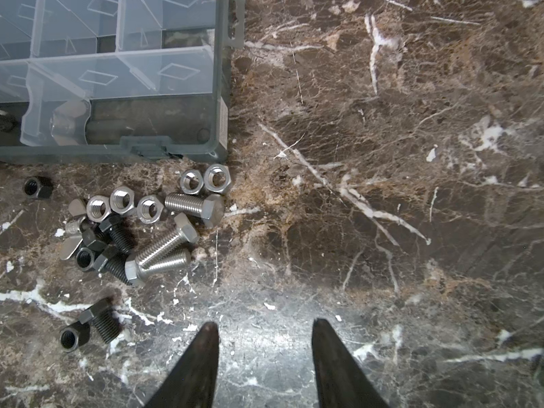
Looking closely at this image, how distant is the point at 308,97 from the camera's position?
0.687 ft

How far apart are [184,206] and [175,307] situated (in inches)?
3.42

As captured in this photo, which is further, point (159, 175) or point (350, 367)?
point (159, 175)

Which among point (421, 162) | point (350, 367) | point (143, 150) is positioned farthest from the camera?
point (421, 162)

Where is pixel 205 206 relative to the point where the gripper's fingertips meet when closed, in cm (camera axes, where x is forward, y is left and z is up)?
(9.1, 5.1, 4.8)

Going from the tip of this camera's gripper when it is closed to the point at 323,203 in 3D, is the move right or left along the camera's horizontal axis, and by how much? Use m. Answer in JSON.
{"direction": "right", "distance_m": 0.048}

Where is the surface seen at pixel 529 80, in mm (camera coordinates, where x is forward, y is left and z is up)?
(193, -211, 95)

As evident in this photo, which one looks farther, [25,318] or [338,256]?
[25,318]

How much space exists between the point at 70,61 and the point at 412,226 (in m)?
0.296

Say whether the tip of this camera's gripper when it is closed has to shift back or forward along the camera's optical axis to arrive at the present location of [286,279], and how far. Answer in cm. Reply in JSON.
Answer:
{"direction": "forward", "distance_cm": 10.4}

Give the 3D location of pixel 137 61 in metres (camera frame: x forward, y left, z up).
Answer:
(0.171, 0.103, 0.102)

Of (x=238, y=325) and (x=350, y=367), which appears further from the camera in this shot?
(x=238, y=325)

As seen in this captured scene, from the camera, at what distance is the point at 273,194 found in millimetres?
205

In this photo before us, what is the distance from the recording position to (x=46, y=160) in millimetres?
211

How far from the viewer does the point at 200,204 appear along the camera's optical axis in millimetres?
192

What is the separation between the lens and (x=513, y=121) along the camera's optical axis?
0.191m

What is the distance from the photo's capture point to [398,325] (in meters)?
0.187

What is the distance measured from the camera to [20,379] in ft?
0.703

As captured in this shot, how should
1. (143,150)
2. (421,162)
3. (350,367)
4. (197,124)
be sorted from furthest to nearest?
(197,124) > (421,162) > (143,150) > (350,367)

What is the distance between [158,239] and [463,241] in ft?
0.807

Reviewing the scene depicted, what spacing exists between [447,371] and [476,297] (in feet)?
0.190

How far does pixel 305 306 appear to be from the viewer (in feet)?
0.640

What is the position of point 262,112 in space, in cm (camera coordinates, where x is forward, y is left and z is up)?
(21.2, 0.9, 8.0)

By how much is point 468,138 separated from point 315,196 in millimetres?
133

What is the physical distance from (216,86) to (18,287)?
27.0 centimetres

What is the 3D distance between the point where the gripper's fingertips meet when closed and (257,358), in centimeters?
12.5

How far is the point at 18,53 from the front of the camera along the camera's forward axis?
0.742ft
